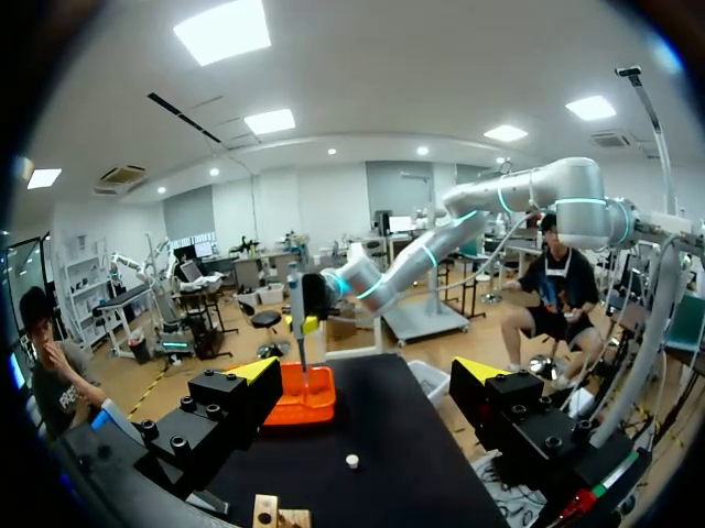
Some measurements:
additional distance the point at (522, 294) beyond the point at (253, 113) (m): 0.93
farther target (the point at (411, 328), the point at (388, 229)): point at (388, 229)
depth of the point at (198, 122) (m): 1.78
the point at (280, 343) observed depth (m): 2.31
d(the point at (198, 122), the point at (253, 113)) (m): 0.70
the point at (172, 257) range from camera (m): 2.37
